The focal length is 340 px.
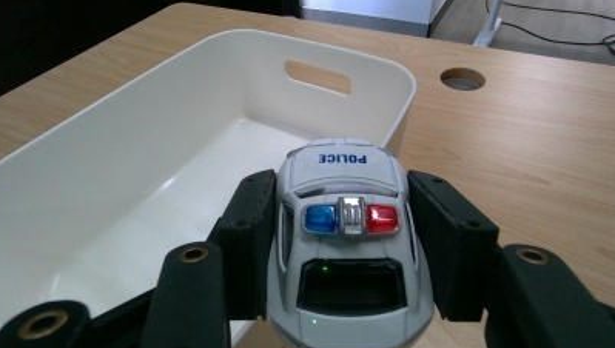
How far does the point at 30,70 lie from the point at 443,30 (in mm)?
1800

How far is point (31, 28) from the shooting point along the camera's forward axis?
996mm

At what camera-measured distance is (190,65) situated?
29.8 cm

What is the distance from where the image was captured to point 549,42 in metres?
1.60

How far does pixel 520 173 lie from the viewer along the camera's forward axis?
0.28m

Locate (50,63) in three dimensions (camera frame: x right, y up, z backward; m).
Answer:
(-0.808, 0.346, -1.061)

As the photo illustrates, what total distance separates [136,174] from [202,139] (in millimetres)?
72

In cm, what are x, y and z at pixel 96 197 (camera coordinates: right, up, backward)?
(-16.6, -1.9, -26.4)

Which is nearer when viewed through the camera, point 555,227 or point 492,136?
point 555,227

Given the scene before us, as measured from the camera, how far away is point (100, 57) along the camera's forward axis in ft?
1.68

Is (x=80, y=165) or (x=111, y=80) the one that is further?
(x=111, y=80)

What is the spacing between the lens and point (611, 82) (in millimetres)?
356

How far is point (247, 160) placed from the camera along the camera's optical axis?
0.32m

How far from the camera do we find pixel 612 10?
1.74 m

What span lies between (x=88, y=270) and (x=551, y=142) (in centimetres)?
41.0

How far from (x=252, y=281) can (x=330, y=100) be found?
0.823 feet

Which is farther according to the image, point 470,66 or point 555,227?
point 470,66

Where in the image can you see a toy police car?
(344,240)
